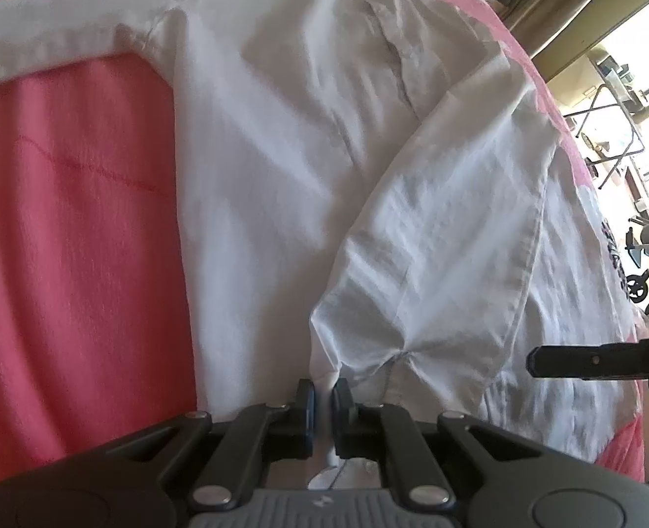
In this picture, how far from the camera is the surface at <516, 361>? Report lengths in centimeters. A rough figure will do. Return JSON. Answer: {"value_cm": 20}
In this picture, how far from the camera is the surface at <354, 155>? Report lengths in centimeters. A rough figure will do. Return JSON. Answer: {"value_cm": 21}
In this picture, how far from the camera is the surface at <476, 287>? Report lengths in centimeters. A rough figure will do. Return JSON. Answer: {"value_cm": 20}
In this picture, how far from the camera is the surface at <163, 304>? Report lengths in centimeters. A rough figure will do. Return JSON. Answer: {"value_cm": 14}
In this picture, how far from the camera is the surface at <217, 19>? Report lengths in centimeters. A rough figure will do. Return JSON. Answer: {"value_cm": 21}
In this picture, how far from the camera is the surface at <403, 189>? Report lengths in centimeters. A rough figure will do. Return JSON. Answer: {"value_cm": 19}
